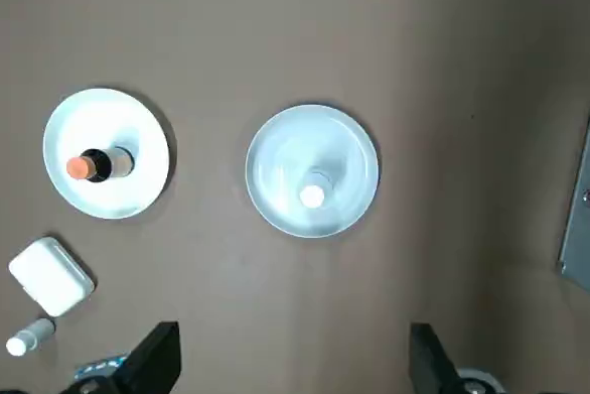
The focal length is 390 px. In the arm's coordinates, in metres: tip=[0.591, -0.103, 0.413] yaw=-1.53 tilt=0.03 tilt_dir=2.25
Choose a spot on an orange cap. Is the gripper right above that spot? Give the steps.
Orange cap: pixel (80, 167)
Going straight down, the gripper lands at: (325, 196)
Offset right in the image ≈ -0.295 m
Offset up in the image ≈ 0.048 m
Image right, in the arm's axes = (cos(yaw), sin(yaw)) = (cos(-1.53), sin(-1.53)) = (0.041, -0.999)
Image up, in the arm's axes = (-sin(yaw), cos(yaw)) = (0.999, 0.041)
Move = offset right * image right + offset up * image up = -0.295 * (0.041, -0.999) + 0.048 * (0.999, 0.041) = (0.036, 0.297) m
New position = tip + move = (0.591, -0.103) + (0.036, 0.297) = (0.627, 0.194) m
Length of the move = sqrt(0.036^2 + 0.297^2) = 0.299 m
Lined up (within 0.02 m)? 0.299 >= 0.02, so no
